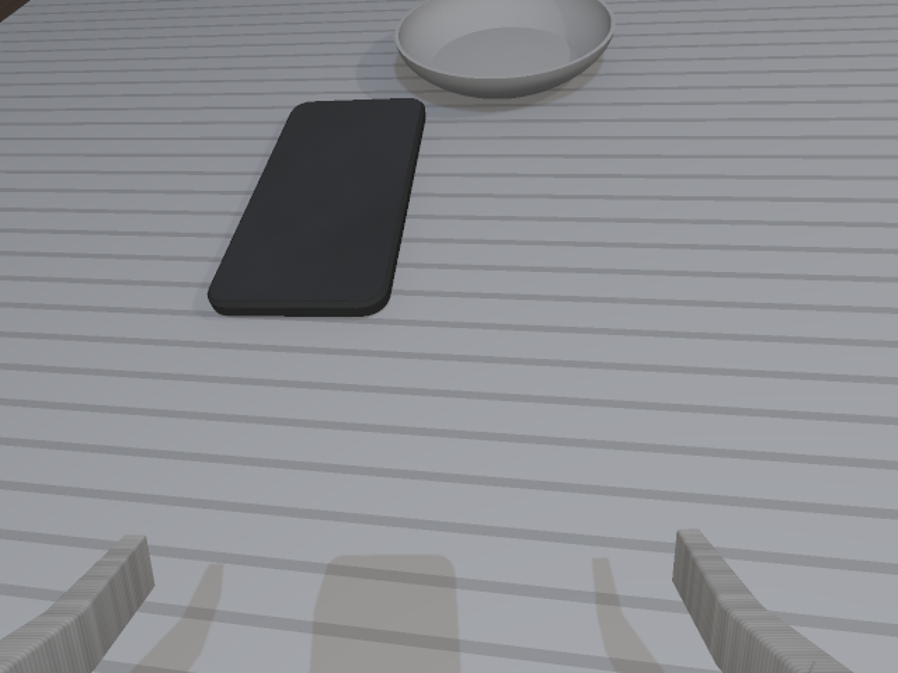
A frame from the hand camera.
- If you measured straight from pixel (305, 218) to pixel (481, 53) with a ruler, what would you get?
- 170 mm
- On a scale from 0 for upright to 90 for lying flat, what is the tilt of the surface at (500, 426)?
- 90°
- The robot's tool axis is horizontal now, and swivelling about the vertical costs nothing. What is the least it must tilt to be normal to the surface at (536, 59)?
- 90°
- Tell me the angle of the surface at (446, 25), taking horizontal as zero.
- 40°
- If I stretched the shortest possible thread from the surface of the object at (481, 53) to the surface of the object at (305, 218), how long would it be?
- 11 mm
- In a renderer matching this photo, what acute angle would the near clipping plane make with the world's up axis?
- 50°
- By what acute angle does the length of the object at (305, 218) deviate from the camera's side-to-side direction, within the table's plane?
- 85°
